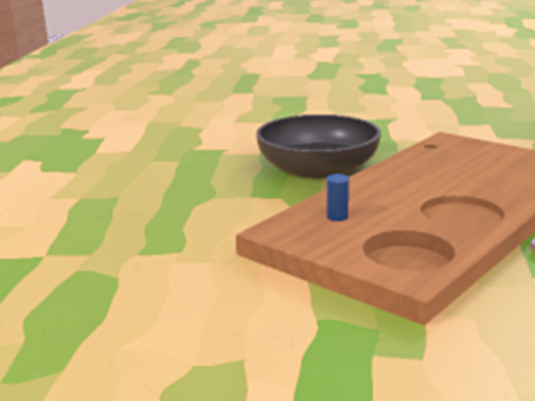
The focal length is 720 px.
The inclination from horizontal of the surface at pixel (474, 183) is 0 degrees.
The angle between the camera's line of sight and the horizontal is 23 degrees.
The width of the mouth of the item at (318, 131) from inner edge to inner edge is 3 inches.
